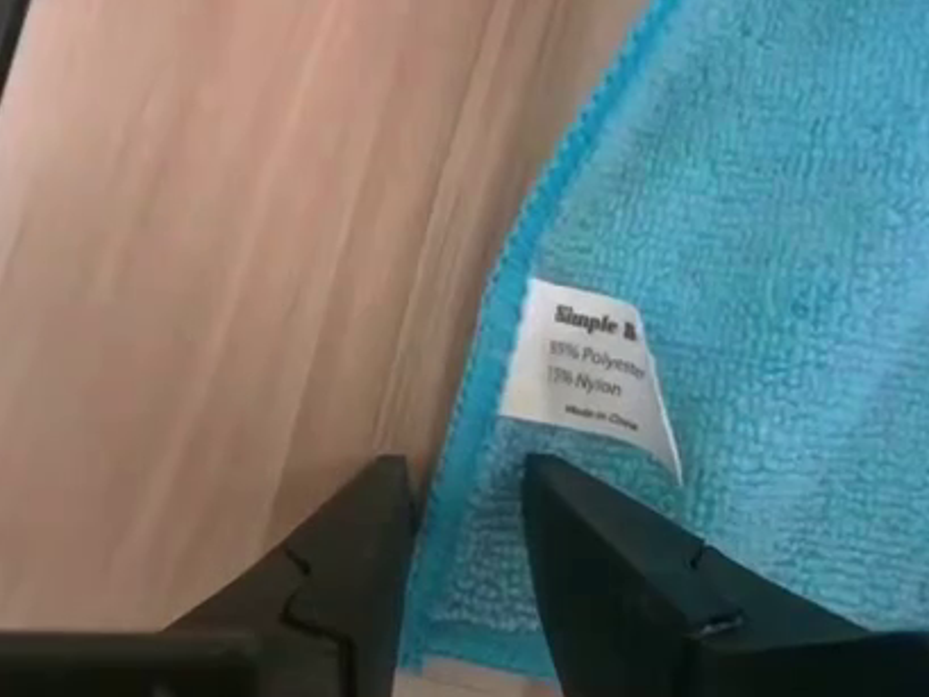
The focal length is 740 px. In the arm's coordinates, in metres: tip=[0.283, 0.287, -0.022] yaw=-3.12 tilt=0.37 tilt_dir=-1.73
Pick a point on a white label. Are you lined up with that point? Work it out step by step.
White label: pixel (593, 373)
Going straight down, the gripper lands at: (466, 481)
Gap right in the picture: about 0.013 m
Gap up in the picture: about 0.016 m
Picture right, in the arm's axes = (cos(yaw), sin(yaw)) = (cos(-3.12), sin(-3.12)) = (-1.000, -0.022)
Picture up, in the arm's axes = (-sin(yaw), cos(yaw)) = (0.022, -1.000)
Move = gap right * picture right + gap up * picture up = 0.013 * (-1.000, -0.022) + 0.016 * (0.022, -1.000) = (-0.013, -0.016) m
Target = tip + move = (0.283, 0.287) + (-0.013, -0.016) = (0.270, 0.271) m
Length of the move = sqrt((-0.013)^2 + (-0.016)^2) = 0.021 m
Lined up (within 0.02 m)? 0.021 >= 0.02, so no
